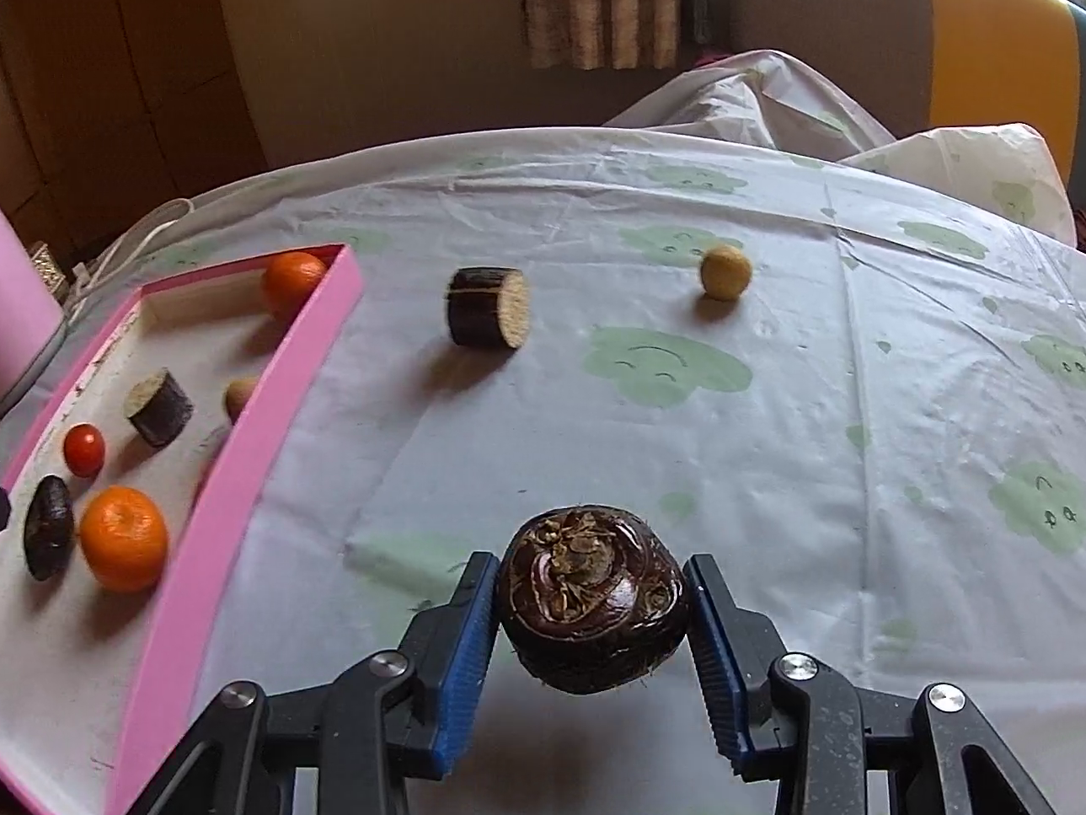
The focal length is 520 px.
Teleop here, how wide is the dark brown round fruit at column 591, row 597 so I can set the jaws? about 1.5 inches
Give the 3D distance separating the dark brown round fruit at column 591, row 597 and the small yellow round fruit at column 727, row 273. about 6.9 inches
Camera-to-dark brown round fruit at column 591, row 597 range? about 3.9 inches
